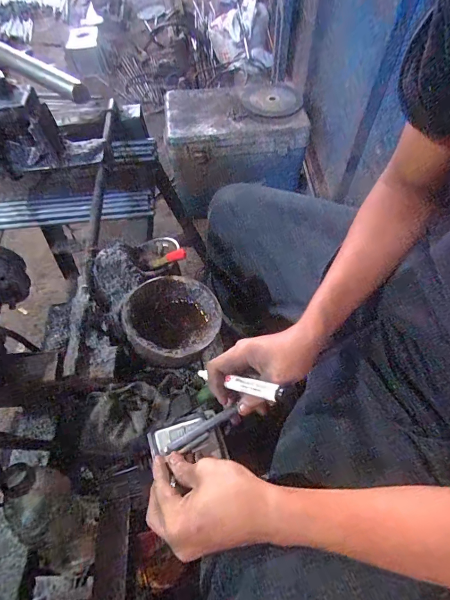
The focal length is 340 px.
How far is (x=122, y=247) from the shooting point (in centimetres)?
50.5

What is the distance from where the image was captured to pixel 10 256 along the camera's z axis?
42.9 centimetres

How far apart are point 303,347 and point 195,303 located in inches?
7.19

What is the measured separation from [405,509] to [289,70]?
5.301ft

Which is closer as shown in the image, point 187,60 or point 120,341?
point 120,341

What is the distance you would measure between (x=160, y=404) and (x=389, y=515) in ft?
0.860

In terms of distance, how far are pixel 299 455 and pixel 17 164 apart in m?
0.591

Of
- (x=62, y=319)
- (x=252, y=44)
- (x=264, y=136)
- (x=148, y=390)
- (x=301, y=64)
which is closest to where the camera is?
(x=148, y=390)

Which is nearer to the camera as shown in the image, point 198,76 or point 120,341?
point 120,341

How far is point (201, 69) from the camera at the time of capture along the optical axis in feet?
5.992

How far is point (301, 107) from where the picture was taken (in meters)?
1.182

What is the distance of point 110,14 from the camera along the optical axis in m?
2.165

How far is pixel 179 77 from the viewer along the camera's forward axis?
1.816 meters

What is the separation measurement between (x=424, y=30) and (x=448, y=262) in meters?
0.709

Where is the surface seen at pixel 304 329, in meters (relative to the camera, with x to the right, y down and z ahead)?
(0.094, 0.034, 0.394)

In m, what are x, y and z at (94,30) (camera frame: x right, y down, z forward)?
(-0.769, -1.580, 1.980)

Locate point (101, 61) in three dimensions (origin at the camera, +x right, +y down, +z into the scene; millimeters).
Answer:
(-793, -1535, 2167)

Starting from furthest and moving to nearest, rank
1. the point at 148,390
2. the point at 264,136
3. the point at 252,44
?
the point at 252,44, the point at 264,136, the point at 148,390

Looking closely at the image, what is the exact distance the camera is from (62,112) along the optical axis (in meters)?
0.607

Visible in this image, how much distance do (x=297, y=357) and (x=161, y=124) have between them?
1.934 meters

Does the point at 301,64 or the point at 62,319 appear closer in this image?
the point at 62,319

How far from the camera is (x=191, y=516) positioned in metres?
0.293

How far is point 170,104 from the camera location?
3.934ft
